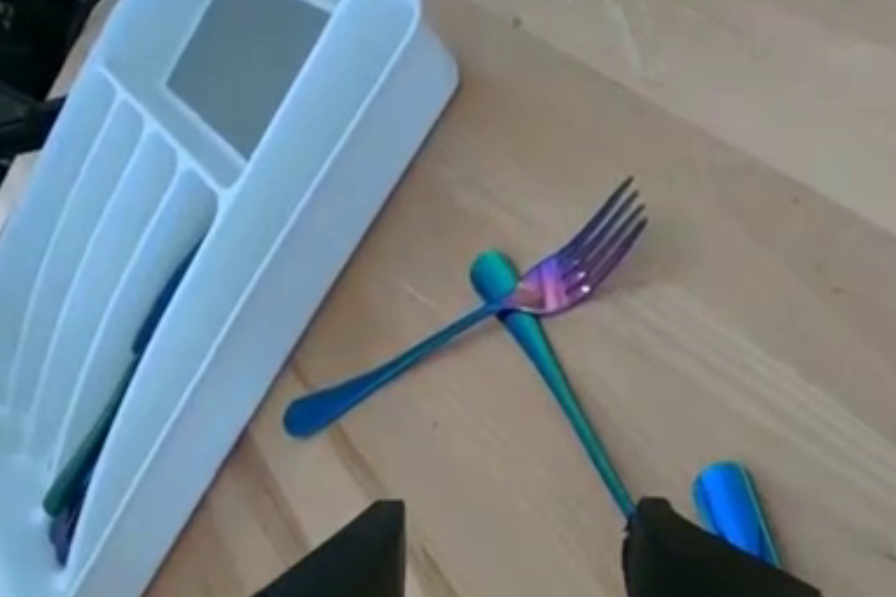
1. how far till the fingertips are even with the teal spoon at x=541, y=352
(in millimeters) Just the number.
176
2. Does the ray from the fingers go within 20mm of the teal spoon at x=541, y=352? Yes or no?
No.
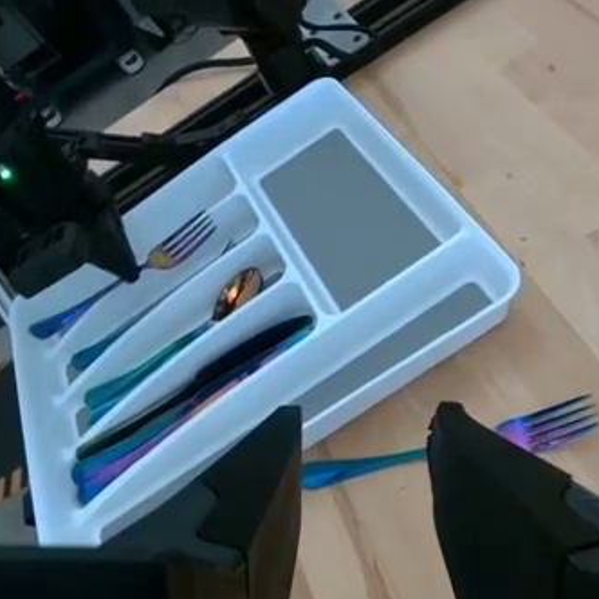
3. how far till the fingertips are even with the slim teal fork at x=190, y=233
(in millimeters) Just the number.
429
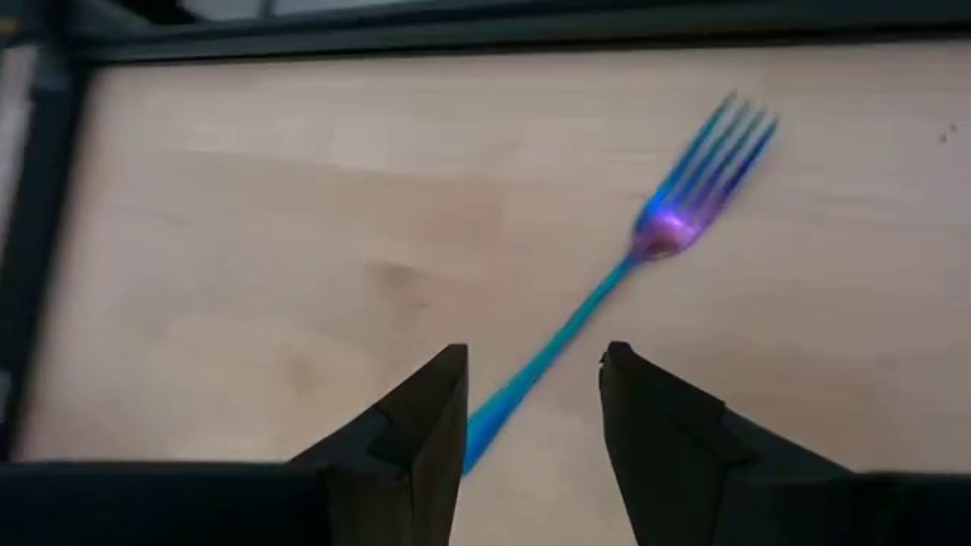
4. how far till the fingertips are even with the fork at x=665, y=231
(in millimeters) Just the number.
97
